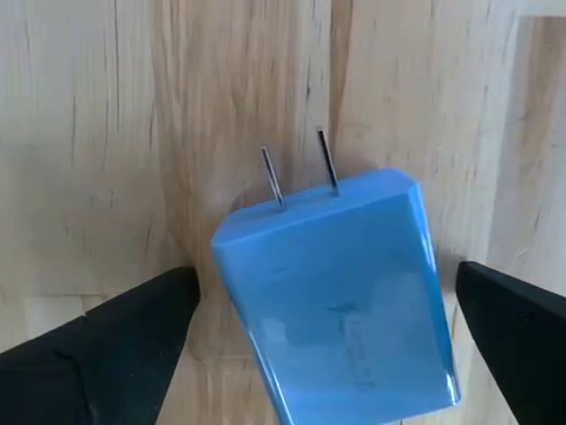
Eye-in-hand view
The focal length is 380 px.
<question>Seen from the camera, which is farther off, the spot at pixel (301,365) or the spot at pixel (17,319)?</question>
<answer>the spot at pixel (17,319)</answer>
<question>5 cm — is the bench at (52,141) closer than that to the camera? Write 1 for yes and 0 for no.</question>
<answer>0</answer>
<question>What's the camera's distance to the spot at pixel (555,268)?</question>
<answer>around 9.1 cm</answer>
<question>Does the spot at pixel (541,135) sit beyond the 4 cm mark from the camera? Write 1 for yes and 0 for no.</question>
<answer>1</answer>
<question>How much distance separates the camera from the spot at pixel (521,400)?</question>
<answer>around 7.9 cm</answer>
